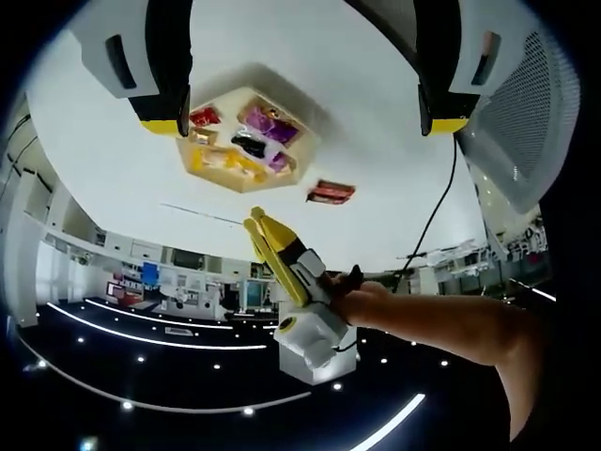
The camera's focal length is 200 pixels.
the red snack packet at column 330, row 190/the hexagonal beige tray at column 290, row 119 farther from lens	The red snack packet
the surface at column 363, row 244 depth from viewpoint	33.8 inches
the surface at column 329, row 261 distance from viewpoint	49.0 inches
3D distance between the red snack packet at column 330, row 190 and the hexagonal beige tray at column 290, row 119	7.8 inches
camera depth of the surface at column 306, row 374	100.8 inches
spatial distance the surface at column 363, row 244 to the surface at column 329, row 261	16.8 inches
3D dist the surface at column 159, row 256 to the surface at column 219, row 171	86.0 inches
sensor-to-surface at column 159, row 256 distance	71.8 inches
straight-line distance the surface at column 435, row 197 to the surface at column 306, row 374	132.6 inches
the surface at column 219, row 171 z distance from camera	12.7 inches
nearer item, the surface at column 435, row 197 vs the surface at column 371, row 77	The surface at column 371, row 77
